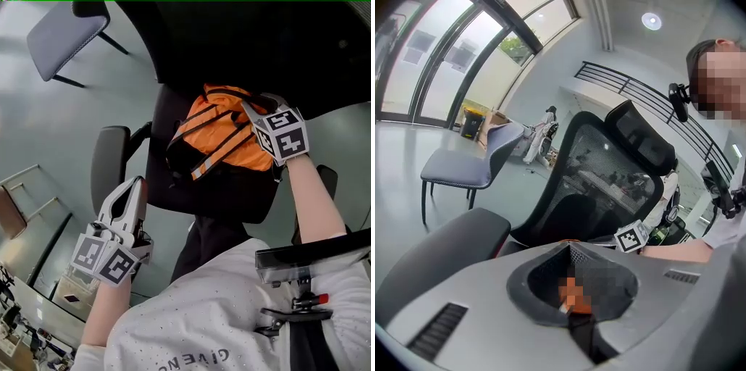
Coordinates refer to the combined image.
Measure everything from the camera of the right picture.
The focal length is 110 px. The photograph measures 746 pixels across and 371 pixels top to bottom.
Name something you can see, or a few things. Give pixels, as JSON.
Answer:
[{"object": "grey chair", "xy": [460, 166]}, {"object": "armrest", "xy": [439, 249]}]

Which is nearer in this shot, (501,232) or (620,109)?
(501,232)

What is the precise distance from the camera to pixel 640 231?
0.822 ft

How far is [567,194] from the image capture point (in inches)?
14.46

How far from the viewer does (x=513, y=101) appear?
2156mm

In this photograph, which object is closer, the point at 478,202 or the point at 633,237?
the point at 633,237

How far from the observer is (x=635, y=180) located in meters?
0.405

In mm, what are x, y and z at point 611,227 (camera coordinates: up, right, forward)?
(-179, 212, 413)

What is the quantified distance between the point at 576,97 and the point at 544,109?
152.5 centimetres

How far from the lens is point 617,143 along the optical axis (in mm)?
371

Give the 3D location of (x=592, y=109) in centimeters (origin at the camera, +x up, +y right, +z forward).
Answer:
(290.2, 117.6, 352.2)

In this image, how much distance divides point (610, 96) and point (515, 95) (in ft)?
7.756

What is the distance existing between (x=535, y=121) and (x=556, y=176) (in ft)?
11.403

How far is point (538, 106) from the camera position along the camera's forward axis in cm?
277.6

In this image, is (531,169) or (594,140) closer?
(594,140)

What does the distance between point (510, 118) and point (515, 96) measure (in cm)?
55.0

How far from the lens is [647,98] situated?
6.389 feet

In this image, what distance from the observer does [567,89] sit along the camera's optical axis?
104.21 inches
